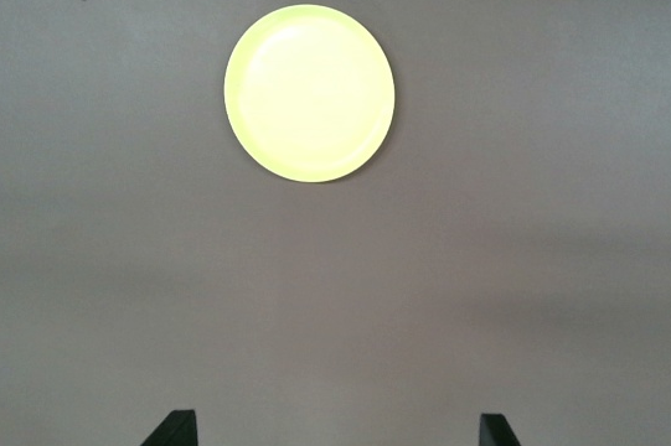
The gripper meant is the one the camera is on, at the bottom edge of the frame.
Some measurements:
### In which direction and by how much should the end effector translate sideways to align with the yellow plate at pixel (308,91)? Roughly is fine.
About 0.06 meters left, I think.

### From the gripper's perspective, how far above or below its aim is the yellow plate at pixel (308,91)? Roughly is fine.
Just 0.19 meters up.

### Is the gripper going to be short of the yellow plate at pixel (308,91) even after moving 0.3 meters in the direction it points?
yep

